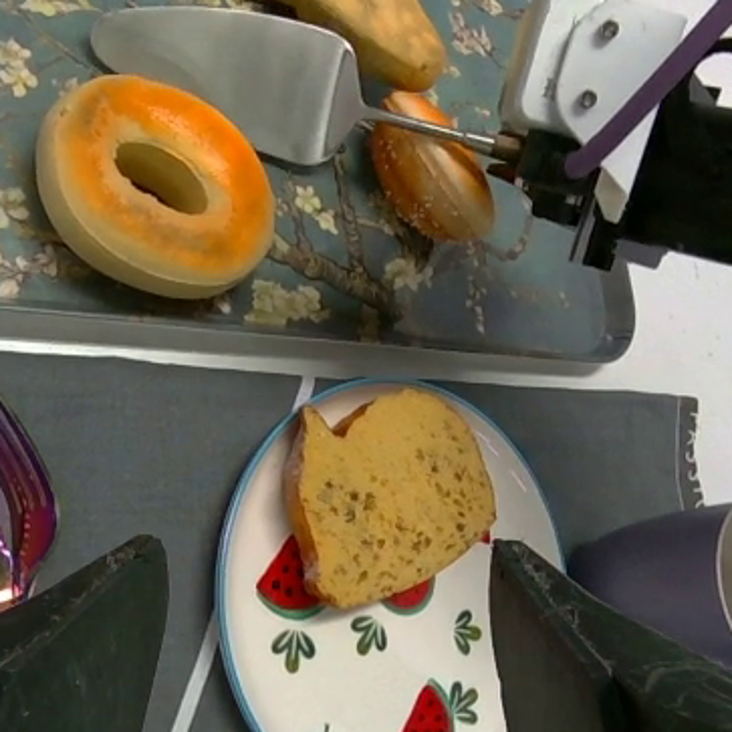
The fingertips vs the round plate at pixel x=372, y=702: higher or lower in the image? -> higher
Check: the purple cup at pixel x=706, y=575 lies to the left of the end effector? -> no
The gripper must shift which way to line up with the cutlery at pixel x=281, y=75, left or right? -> left
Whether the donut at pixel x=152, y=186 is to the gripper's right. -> no
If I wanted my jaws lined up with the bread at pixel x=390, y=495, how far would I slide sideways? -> right 2 cm
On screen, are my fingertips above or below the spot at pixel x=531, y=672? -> above
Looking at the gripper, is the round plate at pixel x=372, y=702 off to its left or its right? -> right
